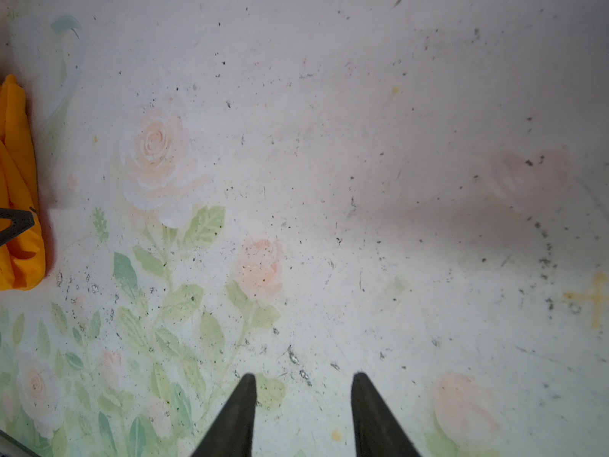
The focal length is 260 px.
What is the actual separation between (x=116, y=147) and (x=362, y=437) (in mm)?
311

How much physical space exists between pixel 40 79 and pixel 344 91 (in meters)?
0.369

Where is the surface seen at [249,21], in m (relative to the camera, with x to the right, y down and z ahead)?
(-0.042, -0.146, 0.202)

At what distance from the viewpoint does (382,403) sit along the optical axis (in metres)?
0.074

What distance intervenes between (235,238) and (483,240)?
17.2 cm

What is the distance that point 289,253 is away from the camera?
19.3 centimetres

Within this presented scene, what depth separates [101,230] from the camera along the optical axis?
0.276 meters

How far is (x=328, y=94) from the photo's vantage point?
17.9cm

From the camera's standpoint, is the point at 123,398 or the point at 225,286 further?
the point at 123,398

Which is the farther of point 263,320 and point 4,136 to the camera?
point 4,136

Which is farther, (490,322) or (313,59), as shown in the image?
(313,59)

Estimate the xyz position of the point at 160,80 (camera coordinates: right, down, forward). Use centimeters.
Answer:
(-13.0, -12.4, 23.7)

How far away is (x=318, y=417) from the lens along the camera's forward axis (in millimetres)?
187

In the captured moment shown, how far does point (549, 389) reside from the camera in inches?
5.35

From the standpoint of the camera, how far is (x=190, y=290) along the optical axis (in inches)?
9.06

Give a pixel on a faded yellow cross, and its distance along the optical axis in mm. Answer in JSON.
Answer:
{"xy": [597, 298], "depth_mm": 129}

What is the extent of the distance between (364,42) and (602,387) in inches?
8.82

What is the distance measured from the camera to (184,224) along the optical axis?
0.231 metres
